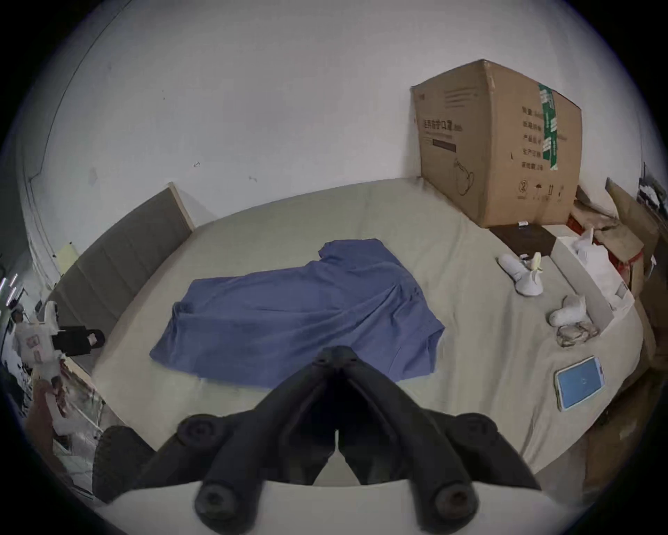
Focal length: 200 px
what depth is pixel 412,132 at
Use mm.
812 millimetres.
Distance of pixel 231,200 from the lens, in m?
1.070 metres.
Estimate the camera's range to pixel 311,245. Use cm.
58.1 centimetres.
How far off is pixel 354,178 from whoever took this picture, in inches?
39.1 inches.
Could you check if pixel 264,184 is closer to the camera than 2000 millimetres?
Yes.
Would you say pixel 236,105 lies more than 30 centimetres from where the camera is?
Yes.
